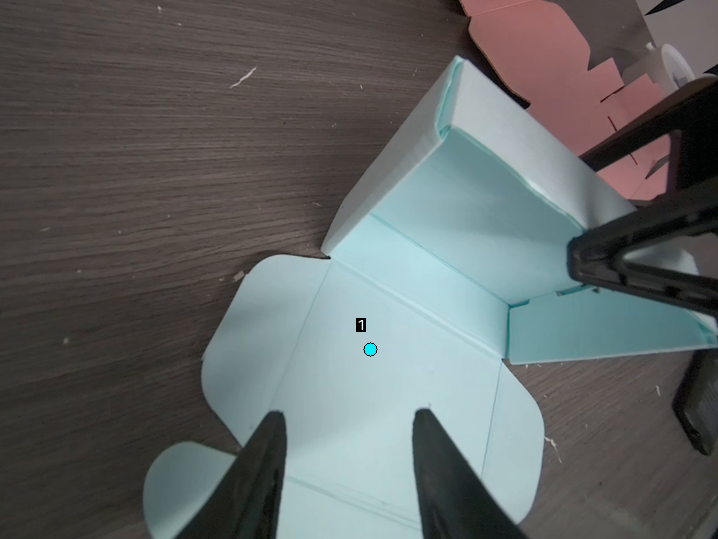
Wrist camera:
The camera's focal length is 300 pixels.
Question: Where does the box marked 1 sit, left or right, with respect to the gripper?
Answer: Right

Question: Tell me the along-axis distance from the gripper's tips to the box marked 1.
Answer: Around 7 cm

